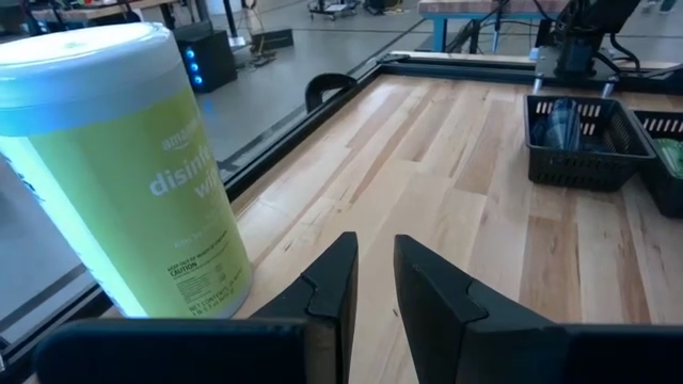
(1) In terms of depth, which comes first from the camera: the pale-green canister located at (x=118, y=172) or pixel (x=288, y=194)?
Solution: The pale-green canister located at (x=118, y=172)
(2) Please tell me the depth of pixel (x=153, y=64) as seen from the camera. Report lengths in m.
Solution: 0.180 metres
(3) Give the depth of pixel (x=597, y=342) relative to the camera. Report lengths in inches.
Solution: 1.4 inches
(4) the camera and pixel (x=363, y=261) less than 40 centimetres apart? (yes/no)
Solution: Yes
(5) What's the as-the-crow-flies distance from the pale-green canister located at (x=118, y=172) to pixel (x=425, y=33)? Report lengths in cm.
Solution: 461.4 centimetres
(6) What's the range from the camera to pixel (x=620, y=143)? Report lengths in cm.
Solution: 40.1 centimetres
